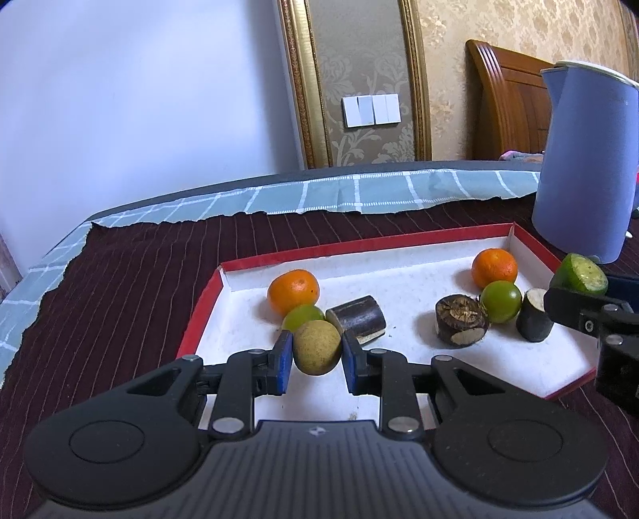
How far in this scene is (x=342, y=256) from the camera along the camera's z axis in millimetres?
281

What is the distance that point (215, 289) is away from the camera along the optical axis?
0.258 meters

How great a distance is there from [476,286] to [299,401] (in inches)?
7.27

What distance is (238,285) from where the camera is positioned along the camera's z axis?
0.286 m

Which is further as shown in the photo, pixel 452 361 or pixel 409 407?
pixel 452 361

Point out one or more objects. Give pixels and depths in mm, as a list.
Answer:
- round yellow-brown fruit (316, 347): 140 mm
- red-rimmed tray (303, 255): 280 mm
- dark striped cloth (120, 287): 337 mm

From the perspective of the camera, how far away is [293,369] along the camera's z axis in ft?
0.679

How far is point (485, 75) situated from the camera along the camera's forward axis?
0.737m

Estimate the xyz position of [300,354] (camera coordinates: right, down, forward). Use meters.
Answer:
(-0.008, 0.043, 0.141)

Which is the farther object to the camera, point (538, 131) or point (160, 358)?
point (538, 131)

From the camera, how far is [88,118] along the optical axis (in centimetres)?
65.6

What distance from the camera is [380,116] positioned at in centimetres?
78.0

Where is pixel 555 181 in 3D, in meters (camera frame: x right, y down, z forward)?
(0.286, -0.100, 0.262)

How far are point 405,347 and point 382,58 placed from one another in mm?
824

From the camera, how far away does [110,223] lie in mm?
572

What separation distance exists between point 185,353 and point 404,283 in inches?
7.71

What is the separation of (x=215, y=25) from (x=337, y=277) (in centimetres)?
83.7

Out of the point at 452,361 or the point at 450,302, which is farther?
the point at 450,302
